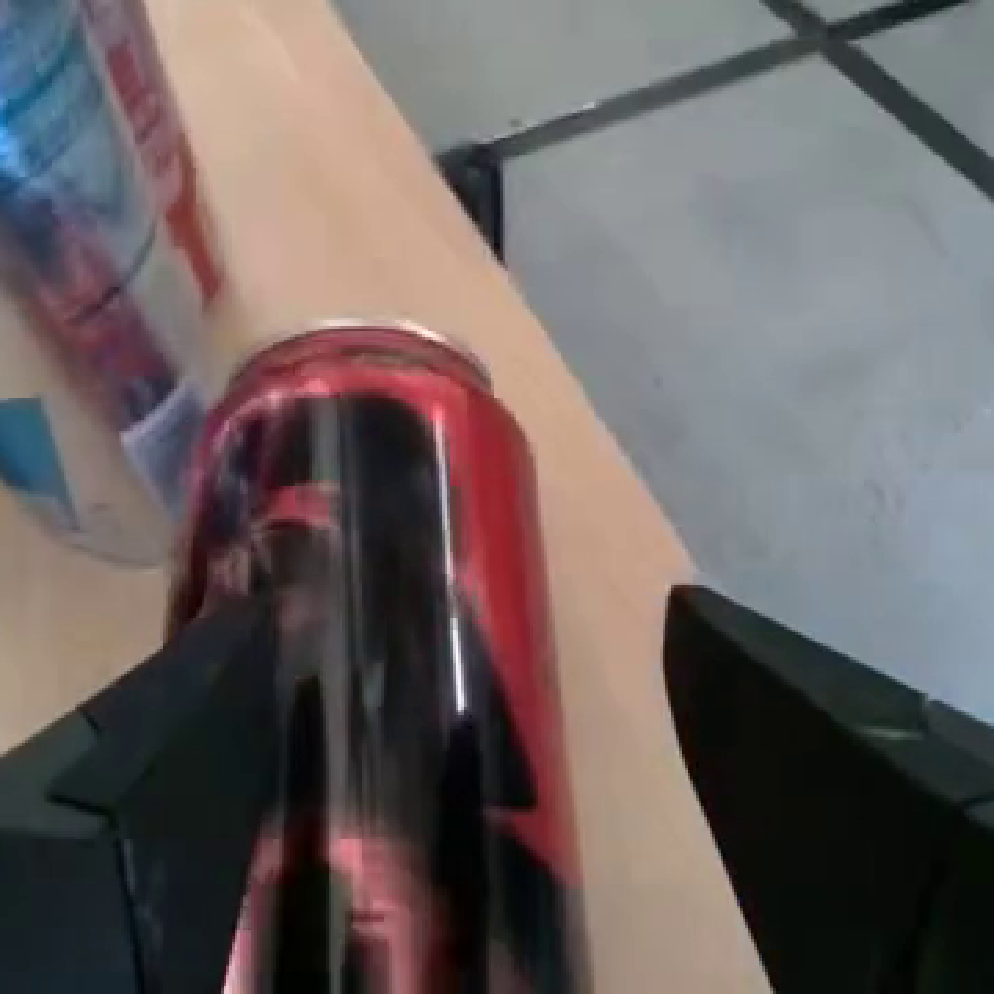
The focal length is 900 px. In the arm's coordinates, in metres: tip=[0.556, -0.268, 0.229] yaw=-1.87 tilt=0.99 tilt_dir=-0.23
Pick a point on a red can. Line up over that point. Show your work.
Red can: pixel (385, 608)
Spot straight below the gripper: (474, 653)
Gap right in the picture ≈ -0.010 m
Gap up in the picture ≈ 0.005 m
Picture right, in the arm's axes = (cos(yaw), sin(yaw)) = (cos(-1.87), sin(-1.87)) = (-0.295, -0.956)
Picture up, in the arm's axes = (-sin(yaw), cos(yaw)) = (0.956, -0.295)
Move = gap right * picture right + gap up * picture up = -0.010 * (-0.295, -0.956) + 0.005 * (0.956, -0.295) = (0.008, 0.008) m
Target = tip + move = (0.556, -0.268) + (0.008, 0.008) = (0.564, -0.260) m
Length of the move = sqrt(0.008^2 + 0.008^2) = 0.011 m
Lined up before moving (within 0.02 m)? 0.011 < 0.02, so yes
